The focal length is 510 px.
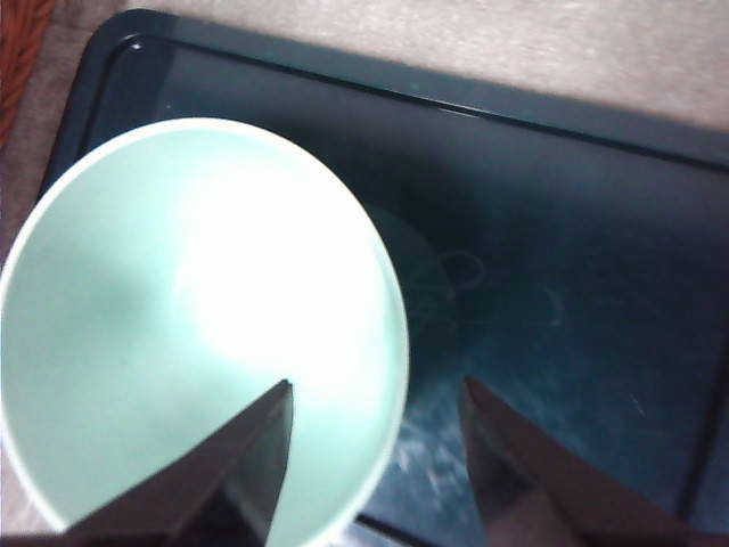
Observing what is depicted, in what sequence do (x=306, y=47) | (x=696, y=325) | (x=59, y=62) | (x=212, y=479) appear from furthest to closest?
1. (x=59, y=62)
2. (x=306, y=47)
3. (x=696, y=325)
4. (x=212, y=479)

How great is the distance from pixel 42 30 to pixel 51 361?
152mm

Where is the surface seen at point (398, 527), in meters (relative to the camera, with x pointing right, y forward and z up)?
(0.008, 0.171, -0.084)

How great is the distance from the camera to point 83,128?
210 millimetres

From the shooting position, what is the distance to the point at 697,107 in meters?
0.160

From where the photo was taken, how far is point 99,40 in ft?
0.687

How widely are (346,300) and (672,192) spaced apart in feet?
0.354

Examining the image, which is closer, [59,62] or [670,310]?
[670,310]

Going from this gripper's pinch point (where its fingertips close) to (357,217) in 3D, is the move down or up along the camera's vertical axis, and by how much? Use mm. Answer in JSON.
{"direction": "up", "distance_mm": 44}

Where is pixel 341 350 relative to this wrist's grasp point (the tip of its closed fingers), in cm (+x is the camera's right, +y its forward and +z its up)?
(-1.2, 5.2, 0.3)

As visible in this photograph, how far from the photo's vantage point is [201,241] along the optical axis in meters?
0.186

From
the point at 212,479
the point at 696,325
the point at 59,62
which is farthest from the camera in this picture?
the point at 59,62

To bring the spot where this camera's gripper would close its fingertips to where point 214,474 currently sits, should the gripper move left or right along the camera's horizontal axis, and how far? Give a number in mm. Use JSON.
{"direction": "left", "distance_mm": 26}

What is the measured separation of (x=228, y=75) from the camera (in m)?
0.197

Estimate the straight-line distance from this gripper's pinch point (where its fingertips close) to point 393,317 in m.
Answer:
0.020

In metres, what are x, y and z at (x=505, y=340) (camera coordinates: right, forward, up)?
(0.043, 0.167, -0.022)

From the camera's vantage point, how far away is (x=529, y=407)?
164 millimetres

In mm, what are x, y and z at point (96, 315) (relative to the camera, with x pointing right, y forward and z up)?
(-91, 170, -14)

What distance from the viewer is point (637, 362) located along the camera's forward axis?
0.517 ft

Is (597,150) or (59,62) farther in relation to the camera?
(59,62)

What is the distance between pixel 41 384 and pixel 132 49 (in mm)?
134

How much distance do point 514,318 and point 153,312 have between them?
0.414 ft

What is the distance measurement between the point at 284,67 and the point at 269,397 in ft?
0.427

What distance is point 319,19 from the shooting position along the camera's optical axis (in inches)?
7.56

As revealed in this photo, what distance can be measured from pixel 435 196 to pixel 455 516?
106 millimetres

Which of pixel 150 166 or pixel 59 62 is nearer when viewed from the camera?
pixel 150 166

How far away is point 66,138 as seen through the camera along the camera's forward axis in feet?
0.693
